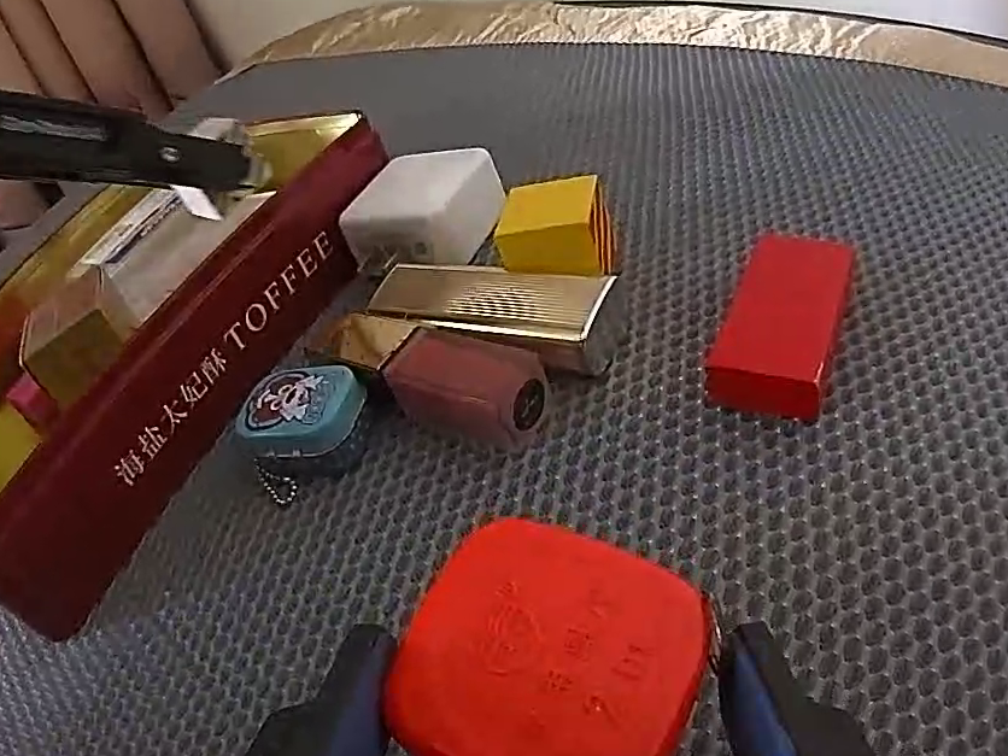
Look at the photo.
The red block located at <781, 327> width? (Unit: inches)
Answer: 1.3 inches
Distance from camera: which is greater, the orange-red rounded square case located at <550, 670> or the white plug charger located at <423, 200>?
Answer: the white plug charger
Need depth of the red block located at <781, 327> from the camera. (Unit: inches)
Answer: 7.7 inches
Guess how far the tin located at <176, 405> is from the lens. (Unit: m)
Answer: 0.225 metres
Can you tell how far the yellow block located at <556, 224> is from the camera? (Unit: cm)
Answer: 22.3 centimetres
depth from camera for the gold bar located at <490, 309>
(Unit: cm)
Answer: 22.3 centimetres
